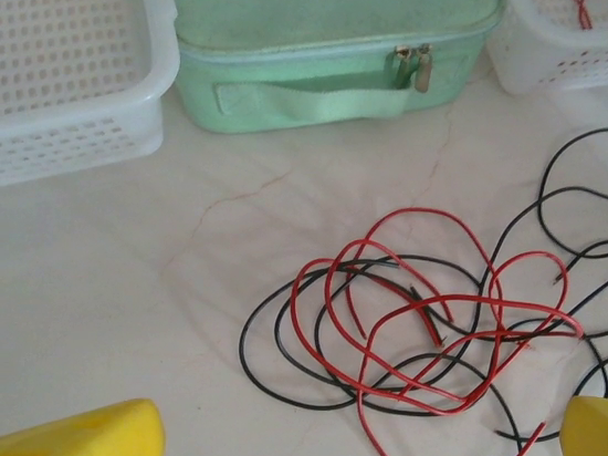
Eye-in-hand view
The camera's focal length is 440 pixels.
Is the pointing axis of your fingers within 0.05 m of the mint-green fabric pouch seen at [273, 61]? No
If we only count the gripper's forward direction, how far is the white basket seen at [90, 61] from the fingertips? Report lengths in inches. Estimated 12.7 in.
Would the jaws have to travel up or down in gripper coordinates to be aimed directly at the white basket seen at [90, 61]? Move up.
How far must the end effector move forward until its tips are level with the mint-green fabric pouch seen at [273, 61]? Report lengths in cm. Close to 24.5 cm.
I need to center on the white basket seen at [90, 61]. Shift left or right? Going by the photo, left.
